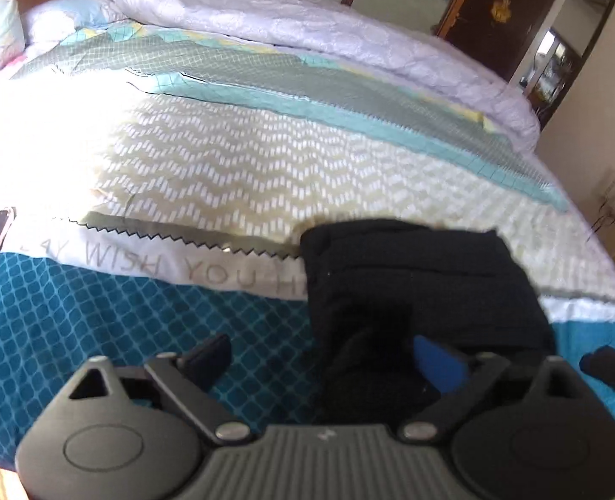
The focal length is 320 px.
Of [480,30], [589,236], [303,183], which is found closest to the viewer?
[303,183]

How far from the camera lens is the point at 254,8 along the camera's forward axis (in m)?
0.788

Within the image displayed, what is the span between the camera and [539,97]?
1.773 meters

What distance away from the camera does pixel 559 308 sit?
335 millimetres

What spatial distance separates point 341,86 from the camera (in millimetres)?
608

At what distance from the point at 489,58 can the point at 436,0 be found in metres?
0.635

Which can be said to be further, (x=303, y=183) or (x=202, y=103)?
(x=202, y=103)

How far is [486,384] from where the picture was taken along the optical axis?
7.2 cm

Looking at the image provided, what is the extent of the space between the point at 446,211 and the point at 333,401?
1.030ft

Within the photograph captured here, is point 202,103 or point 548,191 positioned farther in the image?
point 548,191

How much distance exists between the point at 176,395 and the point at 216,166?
27.8 centimetres

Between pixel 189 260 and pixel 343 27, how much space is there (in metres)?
0.971

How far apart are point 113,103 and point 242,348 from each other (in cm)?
38.7

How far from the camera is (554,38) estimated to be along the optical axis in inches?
60.32

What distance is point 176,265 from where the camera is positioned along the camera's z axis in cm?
21.6

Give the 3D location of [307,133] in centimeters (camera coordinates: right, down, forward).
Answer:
(-0.1, -16.1, 41.8)

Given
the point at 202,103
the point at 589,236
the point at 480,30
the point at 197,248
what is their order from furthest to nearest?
the point at 480,30 > the point at 589,236 > the point at 202,103 > the point at 197,248

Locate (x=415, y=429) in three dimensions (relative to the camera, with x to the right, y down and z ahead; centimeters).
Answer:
(2.3, 3.9, 5.7)

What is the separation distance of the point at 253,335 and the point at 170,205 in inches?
5.59

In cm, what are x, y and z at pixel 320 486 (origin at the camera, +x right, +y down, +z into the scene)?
(0.2, 4.1, 4.4)

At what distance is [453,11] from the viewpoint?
4.831 feet

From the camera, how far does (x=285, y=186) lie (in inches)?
12.74

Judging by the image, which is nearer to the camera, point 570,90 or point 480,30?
point 570,90
